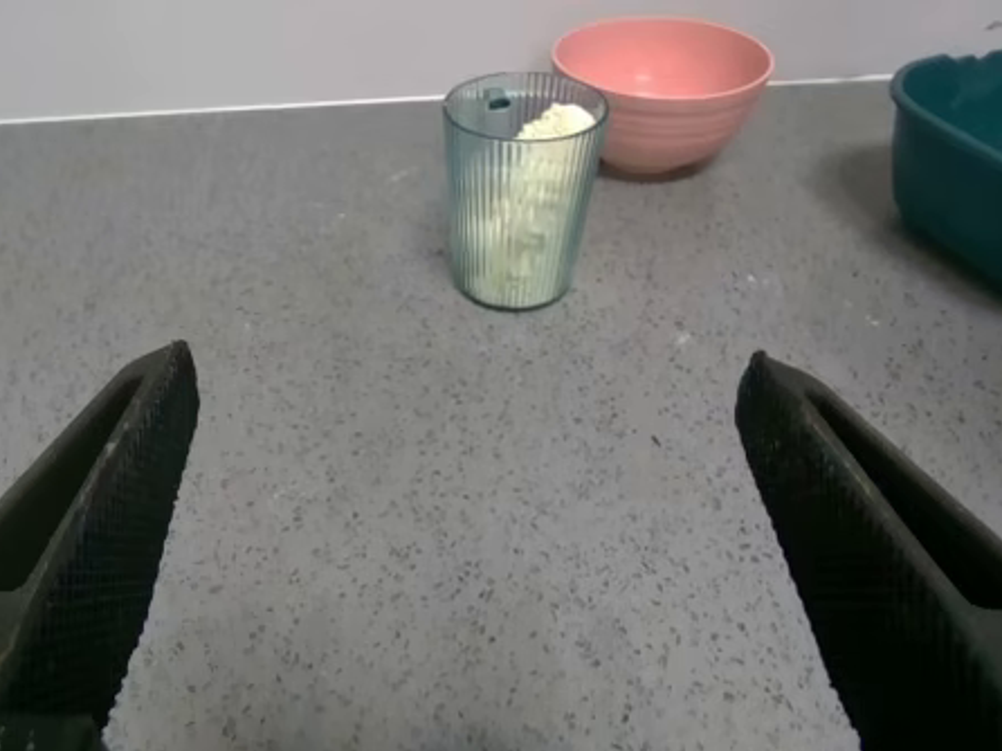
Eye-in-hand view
How wide is the ribbed pale blue-green cup from the gripper's point of view?
Answer:
approximately 2.9 in
What's your best estimate of how long the ribbed pale blue-green cup is?
Answer:
approximately 5.1 in
